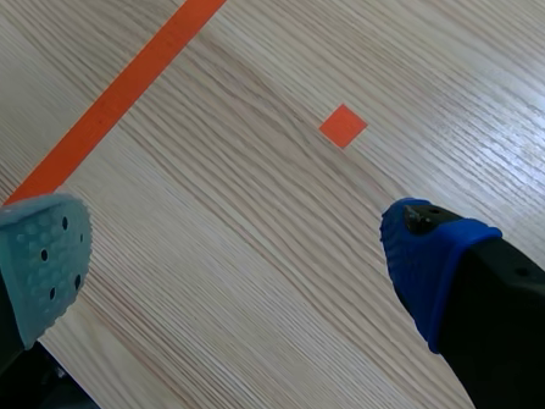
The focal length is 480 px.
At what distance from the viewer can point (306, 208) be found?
0.27 meters

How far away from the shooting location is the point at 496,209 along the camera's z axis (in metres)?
0.25

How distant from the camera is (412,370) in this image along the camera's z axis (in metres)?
0.25

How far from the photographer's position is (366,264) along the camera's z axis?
0.26 m

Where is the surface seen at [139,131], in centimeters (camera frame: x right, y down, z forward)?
(-8.0, -4.4, 28.8)

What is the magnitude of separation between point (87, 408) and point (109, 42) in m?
0.22

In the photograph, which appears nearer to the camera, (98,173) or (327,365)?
(327,365)

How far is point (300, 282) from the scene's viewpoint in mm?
263

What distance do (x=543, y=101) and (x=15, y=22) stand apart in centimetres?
32.8

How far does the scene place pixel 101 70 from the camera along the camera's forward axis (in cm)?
29.7

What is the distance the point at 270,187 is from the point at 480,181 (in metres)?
0.12

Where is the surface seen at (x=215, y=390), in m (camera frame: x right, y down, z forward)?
(-0.031, 0.102, 0.262)

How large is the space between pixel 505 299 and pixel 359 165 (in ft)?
0.62

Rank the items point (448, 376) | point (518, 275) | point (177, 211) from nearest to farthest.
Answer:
1. point (518, 275)
2. point (448, 376)
3. point (177, 211)

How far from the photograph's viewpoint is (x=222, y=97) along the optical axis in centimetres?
28.4

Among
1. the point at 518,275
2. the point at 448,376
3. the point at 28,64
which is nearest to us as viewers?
the point at 518,275

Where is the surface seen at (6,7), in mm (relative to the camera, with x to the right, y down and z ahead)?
(-175, -130, 314)

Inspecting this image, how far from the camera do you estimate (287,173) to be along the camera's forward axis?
0.27m

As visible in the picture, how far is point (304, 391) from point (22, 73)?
0.26 m

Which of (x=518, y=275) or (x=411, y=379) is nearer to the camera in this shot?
(x=518, y=275)

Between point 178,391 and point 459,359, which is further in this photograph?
point 178,391

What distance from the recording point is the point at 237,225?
27.2 centimetres

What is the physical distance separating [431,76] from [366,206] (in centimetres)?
8.3
